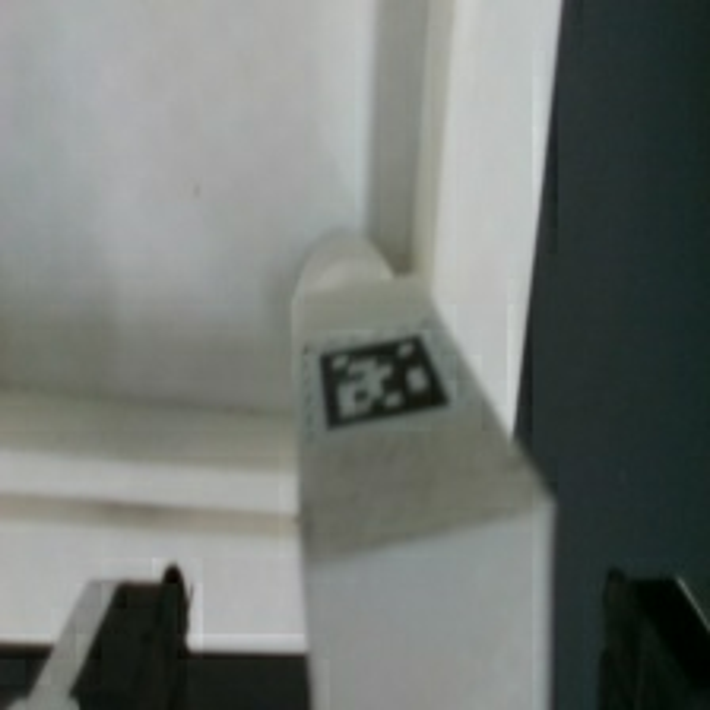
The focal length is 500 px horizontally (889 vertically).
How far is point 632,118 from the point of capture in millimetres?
165

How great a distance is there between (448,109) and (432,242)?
2.0cm

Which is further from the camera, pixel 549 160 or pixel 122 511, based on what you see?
pixel 549 160

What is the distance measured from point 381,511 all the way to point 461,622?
0.013 metres

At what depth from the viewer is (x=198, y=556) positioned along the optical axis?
13.6 centimetres

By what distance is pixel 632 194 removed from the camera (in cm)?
16.9

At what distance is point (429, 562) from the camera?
0.062 meters

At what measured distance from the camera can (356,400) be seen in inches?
3.36

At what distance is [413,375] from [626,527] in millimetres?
138

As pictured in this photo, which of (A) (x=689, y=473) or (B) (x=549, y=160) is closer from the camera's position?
(B) (x=549, y=160)

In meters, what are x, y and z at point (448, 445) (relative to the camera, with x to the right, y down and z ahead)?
(0.013, 0.008, 0.074)

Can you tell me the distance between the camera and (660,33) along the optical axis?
162mm

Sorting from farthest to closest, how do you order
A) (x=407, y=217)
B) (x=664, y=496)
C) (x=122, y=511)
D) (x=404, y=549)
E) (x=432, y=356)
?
(x=664, y=496)
(x=407, y=217)
(x=122, y=511)
(x=432, y=356)
(x=404, y=549)

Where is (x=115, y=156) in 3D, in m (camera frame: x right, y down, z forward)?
(-0.070, -0.031, 0.144)

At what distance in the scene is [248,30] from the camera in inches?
5.62

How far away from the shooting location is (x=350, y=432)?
0.079 m

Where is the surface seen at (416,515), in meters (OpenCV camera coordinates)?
(0.007, 0.012, 0.065)

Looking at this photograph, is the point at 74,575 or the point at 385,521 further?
the point at 74,575

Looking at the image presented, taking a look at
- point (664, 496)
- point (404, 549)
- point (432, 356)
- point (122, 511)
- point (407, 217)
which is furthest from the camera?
point (664, 496)

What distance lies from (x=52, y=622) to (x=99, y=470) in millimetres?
27

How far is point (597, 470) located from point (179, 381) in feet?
0.479

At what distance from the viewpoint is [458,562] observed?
0.062 meters

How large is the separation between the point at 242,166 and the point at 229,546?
62 mm
